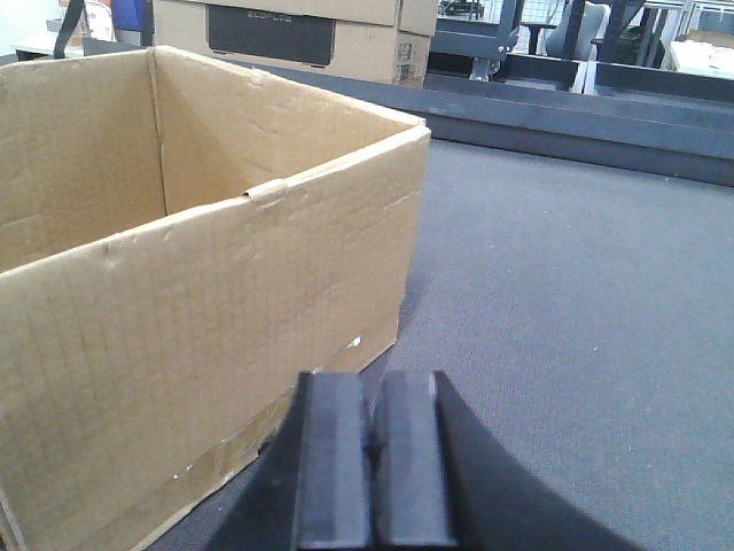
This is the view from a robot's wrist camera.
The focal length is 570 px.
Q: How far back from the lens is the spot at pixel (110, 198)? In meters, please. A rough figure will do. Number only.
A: 0.54
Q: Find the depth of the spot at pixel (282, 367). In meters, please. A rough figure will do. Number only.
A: 0.34
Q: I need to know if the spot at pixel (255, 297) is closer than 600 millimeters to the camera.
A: yes
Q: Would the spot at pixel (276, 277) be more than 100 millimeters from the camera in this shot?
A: yes
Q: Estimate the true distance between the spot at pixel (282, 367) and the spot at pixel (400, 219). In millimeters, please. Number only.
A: 126
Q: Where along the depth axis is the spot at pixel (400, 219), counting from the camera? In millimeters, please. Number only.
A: 385
